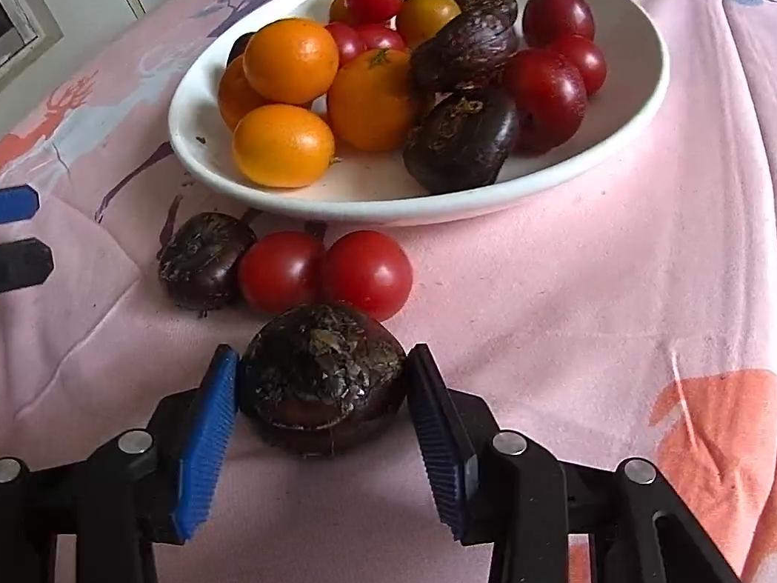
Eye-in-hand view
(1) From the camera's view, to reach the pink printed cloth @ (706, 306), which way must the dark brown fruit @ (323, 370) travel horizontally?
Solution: Right.
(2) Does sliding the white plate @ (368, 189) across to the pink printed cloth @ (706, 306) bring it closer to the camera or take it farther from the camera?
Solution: Closer.
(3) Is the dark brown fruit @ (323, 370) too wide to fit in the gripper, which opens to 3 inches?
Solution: No.
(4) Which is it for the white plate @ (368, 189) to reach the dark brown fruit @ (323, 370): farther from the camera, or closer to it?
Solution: Closer.
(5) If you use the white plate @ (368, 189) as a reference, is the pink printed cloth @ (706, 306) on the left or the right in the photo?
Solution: Right.
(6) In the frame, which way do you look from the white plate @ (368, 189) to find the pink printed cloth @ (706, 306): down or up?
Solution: Down.
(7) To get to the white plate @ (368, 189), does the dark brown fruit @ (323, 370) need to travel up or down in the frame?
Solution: Up.
